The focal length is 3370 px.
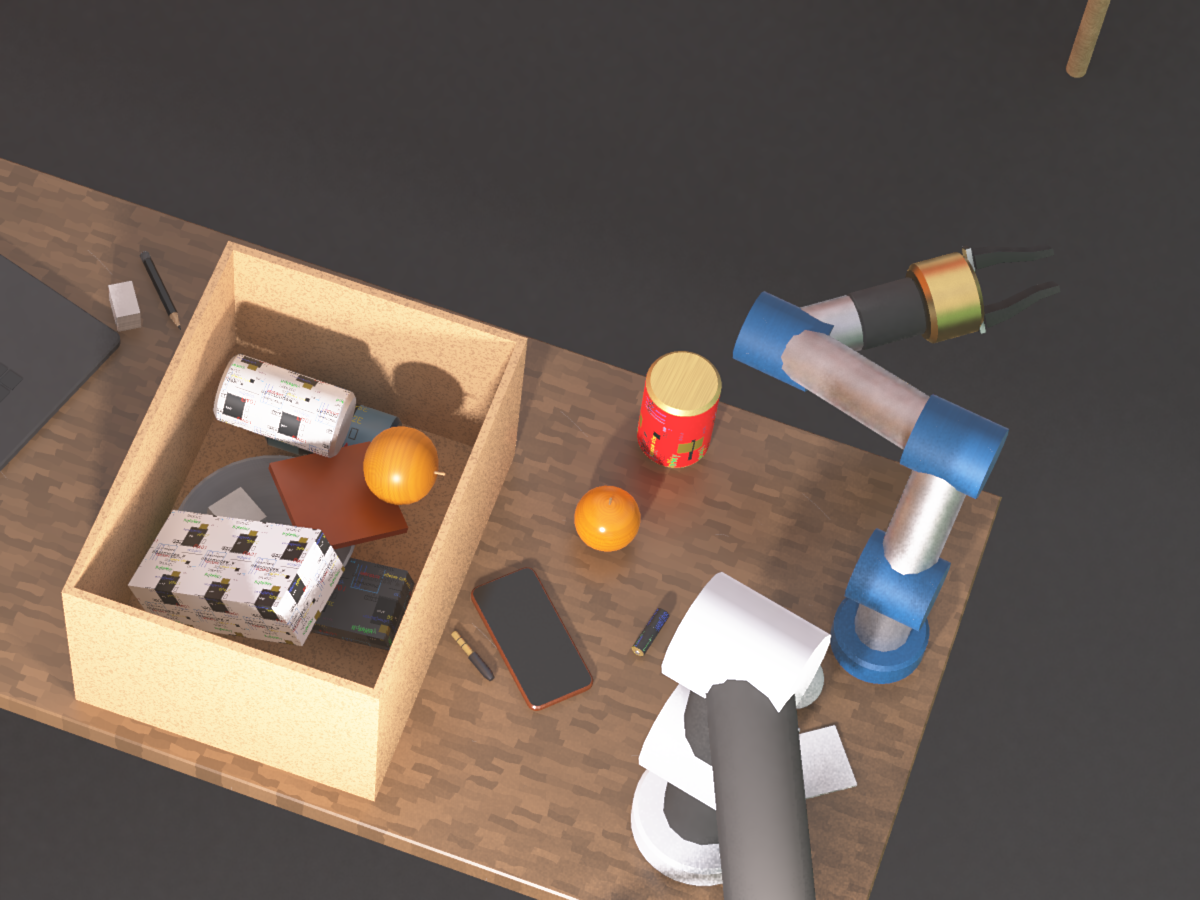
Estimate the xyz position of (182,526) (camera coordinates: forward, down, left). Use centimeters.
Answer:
(312.6, 7.1, 38.7)

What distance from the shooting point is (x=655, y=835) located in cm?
312.0

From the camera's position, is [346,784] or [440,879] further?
[440,879]

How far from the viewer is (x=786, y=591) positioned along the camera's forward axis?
3298 millimetres

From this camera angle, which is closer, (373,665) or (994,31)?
(373,665)

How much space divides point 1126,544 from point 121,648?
5.384ft

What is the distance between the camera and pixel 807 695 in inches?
125.88

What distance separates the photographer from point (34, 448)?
3313 mm

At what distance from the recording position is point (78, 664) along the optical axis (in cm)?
311.2

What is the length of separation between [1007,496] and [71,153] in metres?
1.304

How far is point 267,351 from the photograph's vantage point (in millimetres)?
3323

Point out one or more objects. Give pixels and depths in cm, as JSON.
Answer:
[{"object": "pencil", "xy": [160, 287], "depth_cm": 340.5}, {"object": "box", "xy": [366, 604], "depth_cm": 319.9}]

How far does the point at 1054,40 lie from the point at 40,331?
5.942ft

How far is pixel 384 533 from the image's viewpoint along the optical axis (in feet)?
10.421

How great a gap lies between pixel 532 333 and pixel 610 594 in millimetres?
1118

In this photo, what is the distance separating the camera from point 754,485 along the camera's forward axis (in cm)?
335.4

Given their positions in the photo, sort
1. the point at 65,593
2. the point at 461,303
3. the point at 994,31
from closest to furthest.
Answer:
1. the point at 65,593
2. the point at 461,303
3. the point at 994,31

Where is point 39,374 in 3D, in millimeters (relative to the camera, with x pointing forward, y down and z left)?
(3341, -75, 556)
